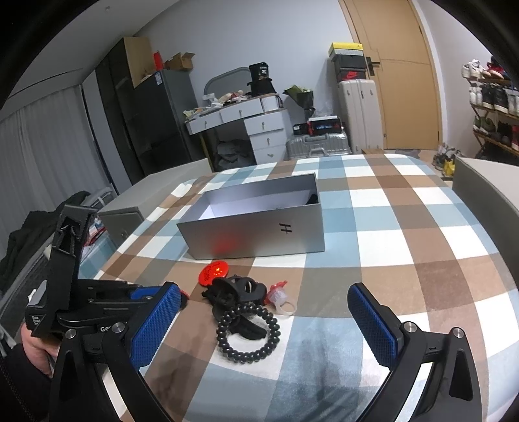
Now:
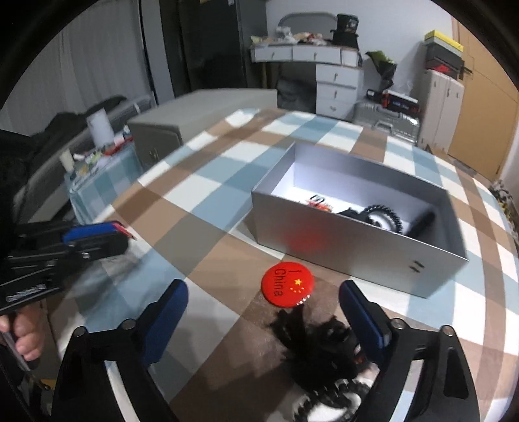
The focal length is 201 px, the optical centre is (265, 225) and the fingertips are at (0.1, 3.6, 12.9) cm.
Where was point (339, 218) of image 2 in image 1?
[230, 218]
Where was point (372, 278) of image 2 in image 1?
[271, 252]
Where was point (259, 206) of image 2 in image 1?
[185, 232]
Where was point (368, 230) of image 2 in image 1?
[248, 217]
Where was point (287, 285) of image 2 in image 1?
[211, 273]
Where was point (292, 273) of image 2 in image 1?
[214, 266]
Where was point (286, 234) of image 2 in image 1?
[209, 246]
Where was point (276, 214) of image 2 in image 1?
[196, 233]
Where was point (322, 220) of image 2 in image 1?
[224, 225]
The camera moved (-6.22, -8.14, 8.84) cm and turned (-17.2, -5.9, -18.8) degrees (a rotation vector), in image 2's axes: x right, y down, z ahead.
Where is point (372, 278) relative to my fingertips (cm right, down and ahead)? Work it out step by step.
In image 1: (271, 252)
Lens distortion: too large to triangulate
Depth ≈ 15.2 cm
Right of the camera ≈ 9.3 cm
Down from the camera ≈ 4.6 cm
From the fingertips = (right, down, depth) − fingertips = (9.3, 4.6, 15.2) − (0.1, 3.6, 12.9) = (9.2, 1.0, 2.3) cm
Between the fingers? no
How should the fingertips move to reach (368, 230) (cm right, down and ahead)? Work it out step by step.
In image 1: (248, 217)
Lens distortion: too large to triangulate
Depth ≈ 12.1 cm
Right of the camera ≈ 6.9 cm
Down from the camera ≈ 0.3 cm
From the fingertips = (right, down, depth) − fingertips = (6.9, 0.3, 12.1) − (0.1, 3.6, 12.9) = (6.8, -3.3, -0.8) cm
Between the fingers? no
